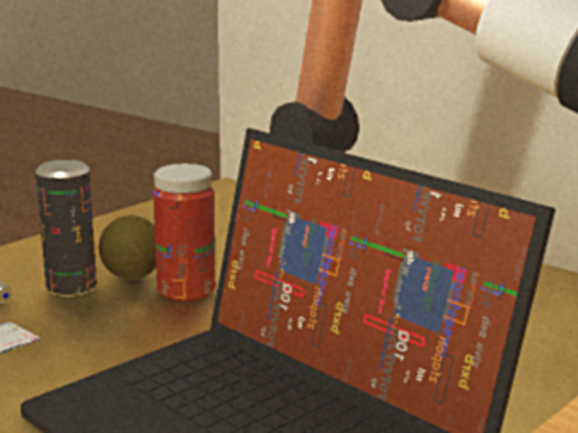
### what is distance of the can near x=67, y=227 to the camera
Close to 0.995 metres.

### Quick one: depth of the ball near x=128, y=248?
About 1.031 metres.

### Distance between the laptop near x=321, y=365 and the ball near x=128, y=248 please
It comes to 0.291 metres.

